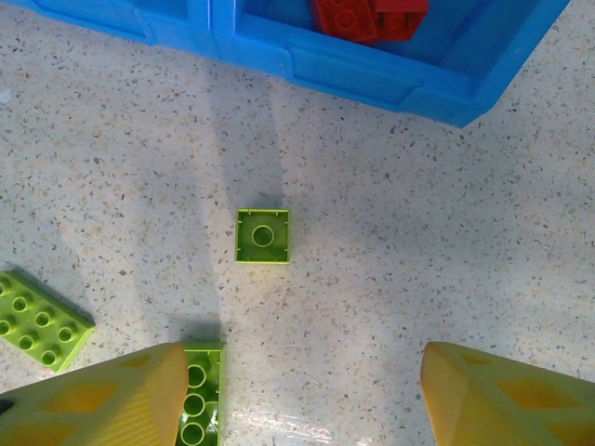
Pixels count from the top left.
Left or right of the claw is the small square brick seen at (262, 235)? Tell me briefly.
Answer:
Left, that's it.
Is the small square brick seen at (262, 235) still farther away than 20 centimeters along the line the tool tip is pointing? True or false?
Answer:
false
